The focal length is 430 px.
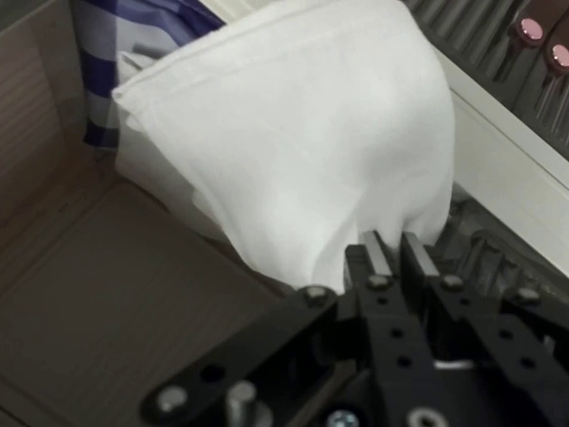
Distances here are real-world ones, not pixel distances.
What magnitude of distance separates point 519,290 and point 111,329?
37.5 cm

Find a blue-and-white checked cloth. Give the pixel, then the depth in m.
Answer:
(100, 64), 0.266 m

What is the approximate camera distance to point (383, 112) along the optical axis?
0.166 m

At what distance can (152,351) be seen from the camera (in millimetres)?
410

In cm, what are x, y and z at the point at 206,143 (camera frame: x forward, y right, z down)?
(19.2, -3.4, -3.1)

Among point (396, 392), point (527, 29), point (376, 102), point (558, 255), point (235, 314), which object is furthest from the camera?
point (235, 314)

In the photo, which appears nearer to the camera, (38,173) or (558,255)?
(558,255)

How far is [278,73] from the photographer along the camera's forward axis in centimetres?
17.8

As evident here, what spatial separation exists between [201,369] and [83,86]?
0.889 feet

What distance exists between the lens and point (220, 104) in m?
0.186

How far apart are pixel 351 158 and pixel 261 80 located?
0.049 meters

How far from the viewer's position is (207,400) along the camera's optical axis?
84mm

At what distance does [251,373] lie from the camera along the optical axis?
9.0cm

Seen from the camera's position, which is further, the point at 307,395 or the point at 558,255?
the point at 558,255

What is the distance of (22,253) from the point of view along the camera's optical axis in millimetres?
405

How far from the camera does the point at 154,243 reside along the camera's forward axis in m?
0.444

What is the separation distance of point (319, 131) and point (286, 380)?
10.6 cm

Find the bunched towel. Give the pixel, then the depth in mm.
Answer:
(307, 130), 178 mm

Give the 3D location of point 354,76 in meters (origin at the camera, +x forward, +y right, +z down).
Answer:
(0.170, 0.028, -0.054)
